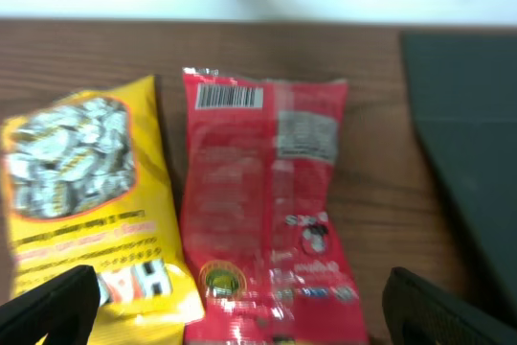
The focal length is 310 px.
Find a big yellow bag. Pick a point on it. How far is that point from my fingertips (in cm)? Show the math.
Where the fingertips would meet: pixel (235, 283), depth ~ 9.5 cm
Big yellow bag: pixel (86, 182), depth ~ 18.6 cm
Ahead = object depth - fingertip depth = 18.6 - 9.5 = 9.1 cm
Right of the fingertips ~ -9.1 cm
Down from the fingertips ~ -2.8 cm
Distance = sqrt(ahead**2 + right**2 + down**2) = sqrt(9.1**2 + (-9.1)**2 + (-2.8)**2) = 13.2 cm
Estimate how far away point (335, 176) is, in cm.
21.9
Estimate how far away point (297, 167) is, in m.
0.18
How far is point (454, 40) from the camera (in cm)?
25.1
